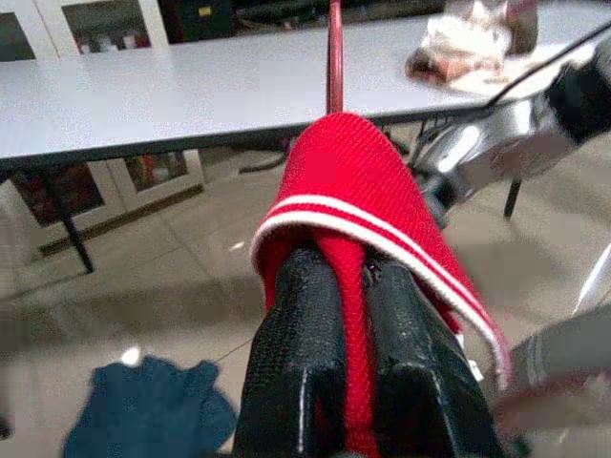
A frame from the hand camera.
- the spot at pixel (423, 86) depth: 613 mm
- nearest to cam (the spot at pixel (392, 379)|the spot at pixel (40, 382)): The spot at pixel (392, 379)
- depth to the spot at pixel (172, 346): 1044 mm
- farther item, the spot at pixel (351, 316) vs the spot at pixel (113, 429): The spot at pixel (113, 429)
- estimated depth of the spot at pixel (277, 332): 63 mm
